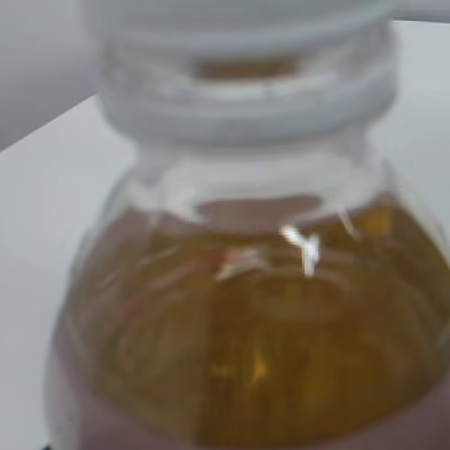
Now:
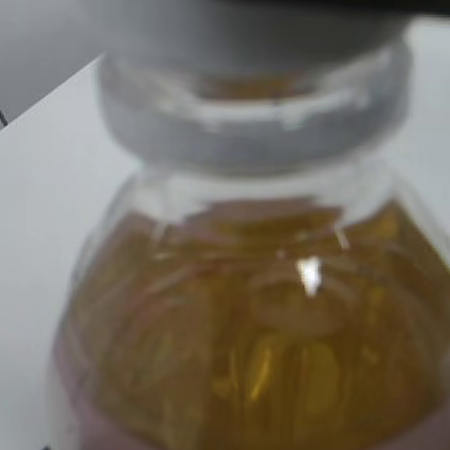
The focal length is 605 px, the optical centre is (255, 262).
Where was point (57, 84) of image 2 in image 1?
[9, 145]
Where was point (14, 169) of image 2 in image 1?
out of view
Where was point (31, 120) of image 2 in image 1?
out of view
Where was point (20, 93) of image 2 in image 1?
out of view
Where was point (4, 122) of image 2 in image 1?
out of view
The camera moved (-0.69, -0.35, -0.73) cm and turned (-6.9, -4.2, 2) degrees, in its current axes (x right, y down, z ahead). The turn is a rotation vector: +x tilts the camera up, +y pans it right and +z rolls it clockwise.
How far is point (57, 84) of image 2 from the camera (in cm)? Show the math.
Same point in image 1: (9, 145)
Lens distortion: small
With the camera's turn undone = (9, 145) rotated by (6.9, 4.2, -2) degrees = (48, 80)
Shift in x = 48 - 57 = -9 px, too small to triangulate
Estimated depth ≈ 62.5 cm
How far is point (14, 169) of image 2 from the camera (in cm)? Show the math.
Same point in image 1: out of view, so can't triangulate
Estimated depth ≈ 46.0 cm
